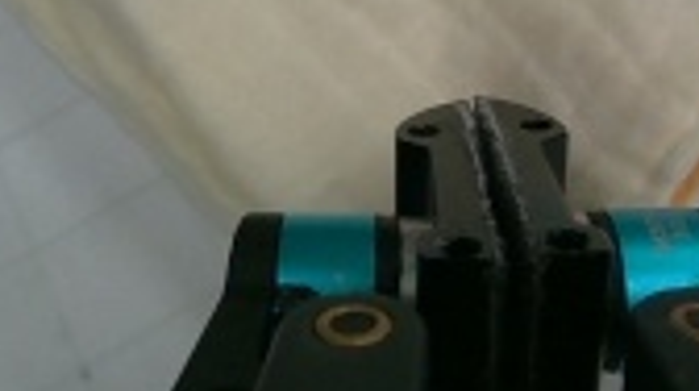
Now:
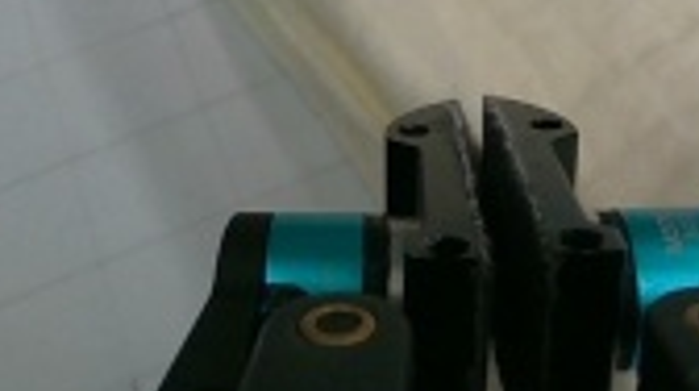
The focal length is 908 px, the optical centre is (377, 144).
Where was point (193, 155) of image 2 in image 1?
out of view
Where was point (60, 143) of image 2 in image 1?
out of view
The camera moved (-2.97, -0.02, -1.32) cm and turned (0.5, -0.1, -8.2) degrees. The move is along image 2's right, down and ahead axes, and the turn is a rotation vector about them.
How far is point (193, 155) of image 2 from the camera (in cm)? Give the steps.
In image 1: out of view, so can't triangulate
Estimated depth ≈ 14.9 cm
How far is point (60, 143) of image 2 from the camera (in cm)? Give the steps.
In image 1: out of view, so can't triangulate
Estimated depth ≈ 15.2 cm
